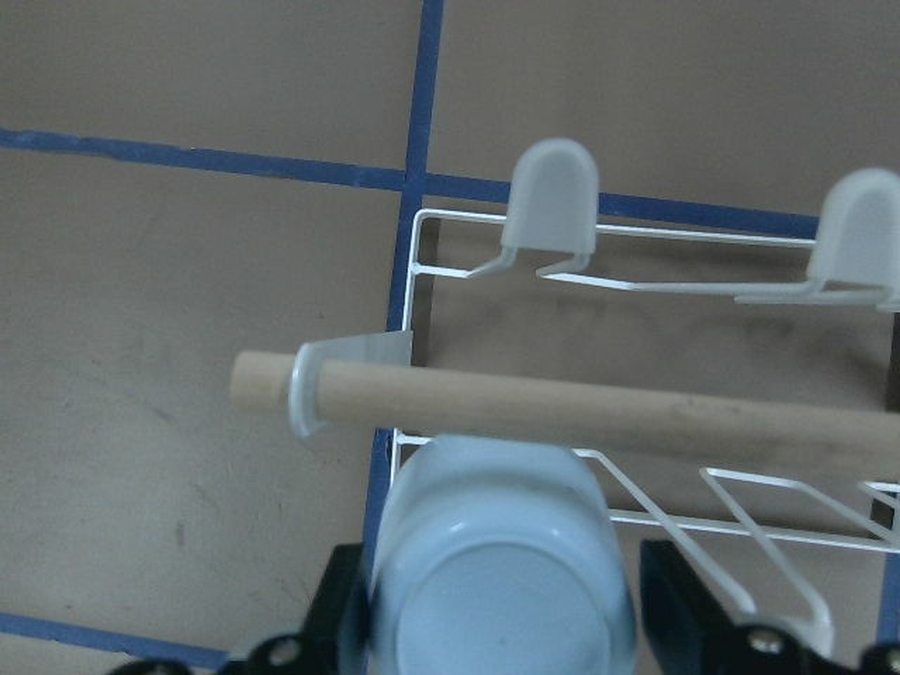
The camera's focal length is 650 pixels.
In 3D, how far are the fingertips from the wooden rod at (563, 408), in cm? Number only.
5.5
